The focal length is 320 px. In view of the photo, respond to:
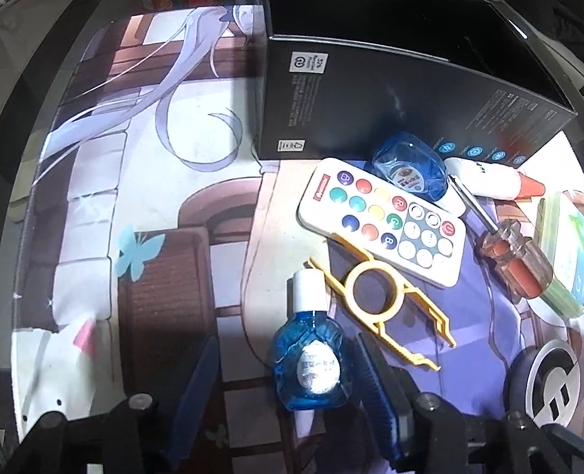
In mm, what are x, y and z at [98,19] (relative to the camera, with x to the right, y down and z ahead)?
(-718, -844, 837)

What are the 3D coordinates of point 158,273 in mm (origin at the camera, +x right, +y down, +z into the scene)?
(-59, 15, 132)

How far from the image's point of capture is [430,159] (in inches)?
5.43

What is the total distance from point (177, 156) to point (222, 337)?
0.09 meters

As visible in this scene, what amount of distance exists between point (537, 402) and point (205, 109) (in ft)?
0.80

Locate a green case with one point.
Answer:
(567,249)

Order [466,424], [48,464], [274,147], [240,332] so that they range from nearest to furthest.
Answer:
[48,464] < [466,424] < [240,332] < [274,147]

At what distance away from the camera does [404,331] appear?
0.14 meters

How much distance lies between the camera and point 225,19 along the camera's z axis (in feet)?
0.68

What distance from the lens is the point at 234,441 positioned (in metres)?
0.11

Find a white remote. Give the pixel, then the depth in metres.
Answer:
(381, 221), 0.148 metres

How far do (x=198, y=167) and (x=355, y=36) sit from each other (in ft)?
0.48

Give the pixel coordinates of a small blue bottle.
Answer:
(312, 363)

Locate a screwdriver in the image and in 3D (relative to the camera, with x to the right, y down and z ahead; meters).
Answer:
(514, 259), at (0.116, 0.010, 0.137)

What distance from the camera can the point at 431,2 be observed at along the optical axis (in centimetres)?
16.0

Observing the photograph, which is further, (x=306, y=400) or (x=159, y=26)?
(x=159, y=26)

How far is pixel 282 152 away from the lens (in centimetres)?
15.5

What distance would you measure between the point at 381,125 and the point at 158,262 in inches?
4.70

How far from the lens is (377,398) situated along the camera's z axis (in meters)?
0.08

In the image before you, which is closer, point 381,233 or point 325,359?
point 325,359

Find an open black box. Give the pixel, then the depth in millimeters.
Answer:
(391, 82), 113 millimeters

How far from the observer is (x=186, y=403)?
77 millimetres

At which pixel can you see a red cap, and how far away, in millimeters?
(531,187), 162 millimeters
